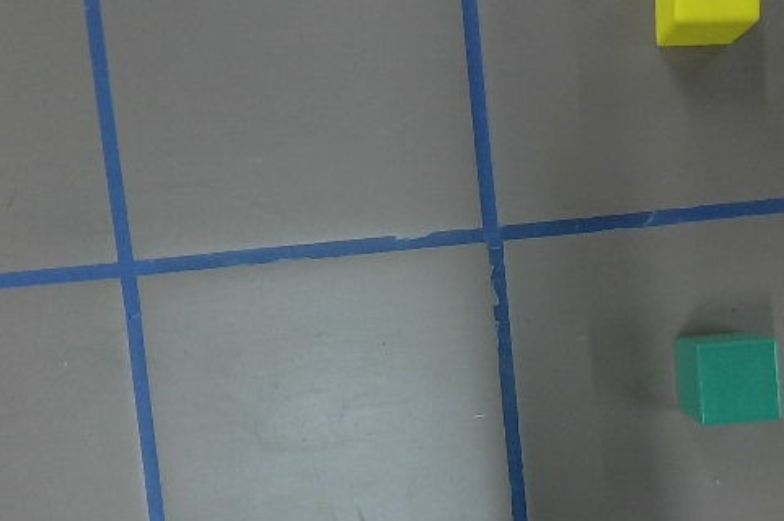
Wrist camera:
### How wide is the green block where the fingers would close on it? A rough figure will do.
About 6 cm across.

